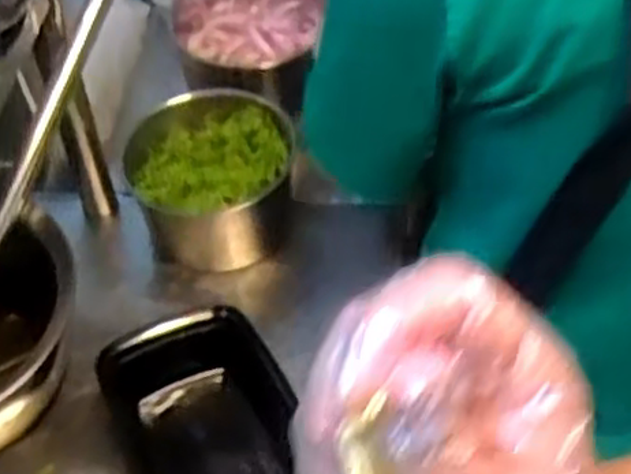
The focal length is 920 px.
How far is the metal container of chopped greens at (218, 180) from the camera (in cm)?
95.3
